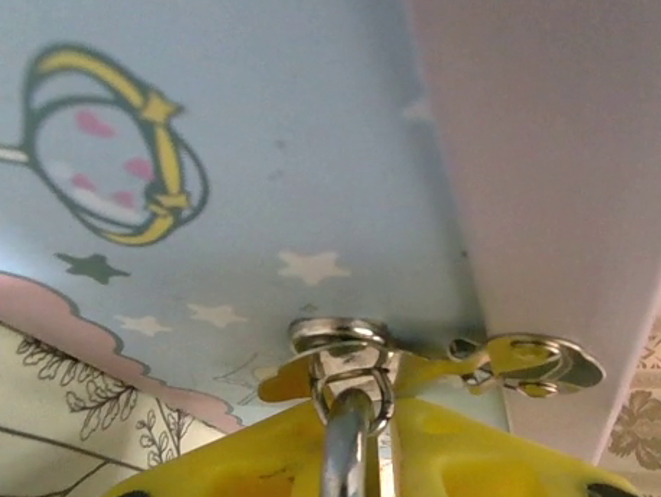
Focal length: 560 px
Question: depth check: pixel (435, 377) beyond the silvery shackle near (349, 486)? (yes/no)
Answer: yes

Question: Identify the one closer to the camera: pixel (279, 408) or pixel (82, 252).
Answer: pixel (82, 252)

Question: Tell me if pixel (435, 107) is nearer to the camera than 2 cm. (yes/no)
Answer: no

